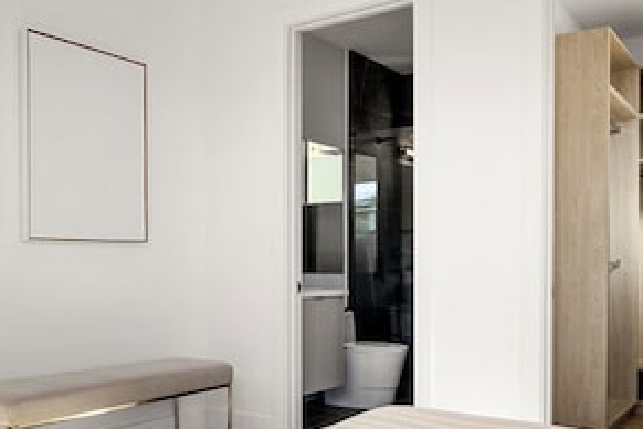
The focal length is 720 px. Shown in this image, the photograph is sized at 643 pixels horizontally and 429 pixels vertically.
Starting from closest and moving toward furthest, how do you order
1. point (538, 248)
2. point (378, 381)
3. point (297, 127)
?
point (538, 248) → point (297, 127) → point (378, 381)

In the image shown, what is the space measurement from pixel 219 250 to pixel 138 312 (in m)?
0.63

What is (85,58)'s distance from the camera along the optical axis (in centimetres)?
362

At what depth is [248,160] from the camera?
411 cm

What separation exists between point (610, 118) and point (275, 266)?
2.23 m

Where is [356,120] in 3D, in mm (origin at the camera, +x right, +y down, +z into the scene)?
(268, -690, 5449)

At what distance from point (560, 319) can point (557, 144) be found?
3.27 ft

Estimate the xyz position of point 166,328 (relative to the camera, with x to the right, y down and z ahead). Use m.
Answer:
(-0.87, 0.65, 4.00)

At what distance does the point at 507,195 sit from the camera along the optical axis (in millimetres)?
3270

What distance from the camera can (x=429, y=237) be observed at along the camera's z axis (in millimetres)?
3483

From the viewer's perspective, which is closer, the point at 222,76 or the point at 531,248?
the point at 531,248

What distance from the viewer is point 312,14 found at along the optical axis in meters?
3.94

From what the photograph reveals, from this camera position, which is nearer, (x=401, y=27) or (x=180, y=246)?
(x=180, y=246)

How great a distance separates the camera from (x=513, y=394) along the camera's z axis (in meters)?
3.18

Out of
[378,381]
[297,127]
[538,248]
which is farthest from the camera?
[378,381]

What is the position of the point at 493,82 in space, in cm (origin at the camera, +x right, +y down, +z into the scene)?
(79, -60, 335)

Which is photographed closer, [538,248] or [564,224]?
[538,248]

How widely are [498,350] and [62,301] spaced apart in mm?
2088

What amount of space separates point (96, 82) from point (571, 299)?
2815 millimetres

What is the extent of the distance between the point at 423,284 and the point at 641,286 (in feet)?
8.44

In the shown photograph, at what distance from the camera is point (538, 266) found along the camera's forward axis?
10.4 ft

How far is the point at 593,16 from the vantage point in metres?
4.90

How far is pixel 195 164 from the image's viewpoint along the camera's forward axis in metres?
4.25
